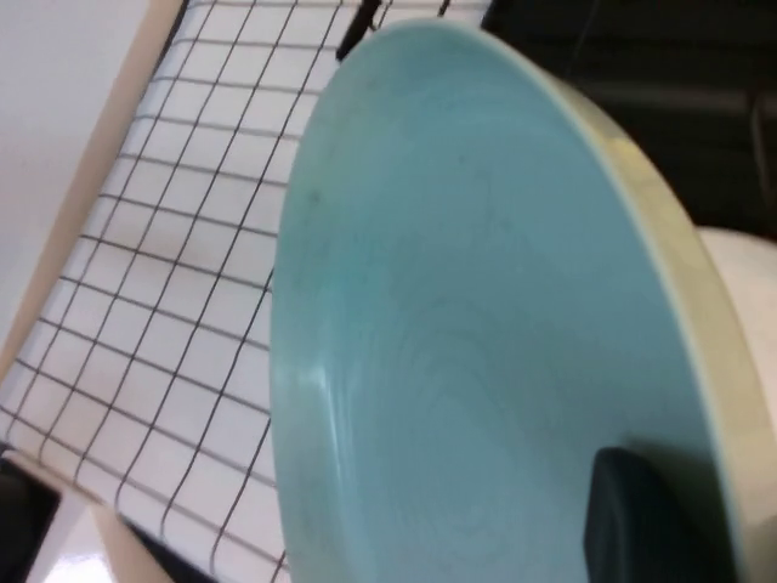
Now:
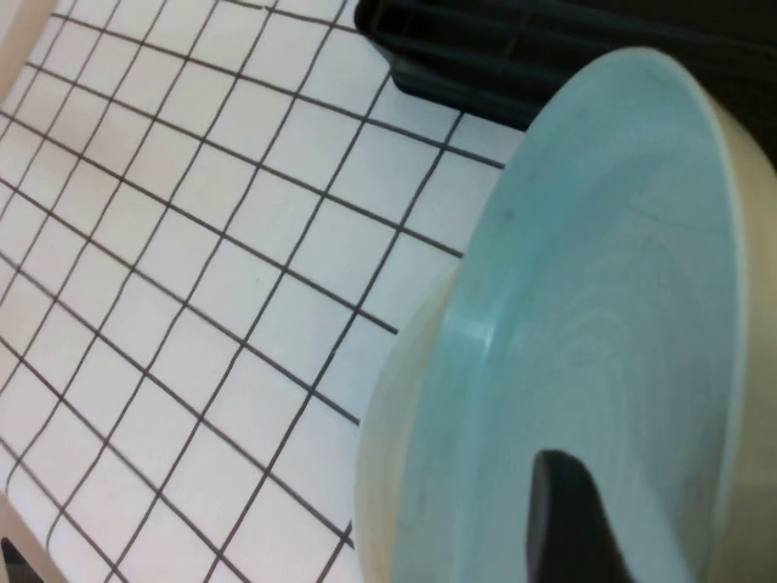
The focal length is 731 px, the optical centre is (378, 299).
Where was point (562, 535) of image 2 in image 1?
on the gripper
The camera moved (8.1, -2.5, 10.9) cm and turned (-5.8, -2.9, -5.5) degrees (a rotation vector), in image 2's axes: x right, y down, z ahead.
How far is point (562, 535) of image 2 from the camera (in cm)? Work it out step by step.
Match in image 1: it moves with the camera, so can't triangulate
Depth by eye ≈ 8.8 cm
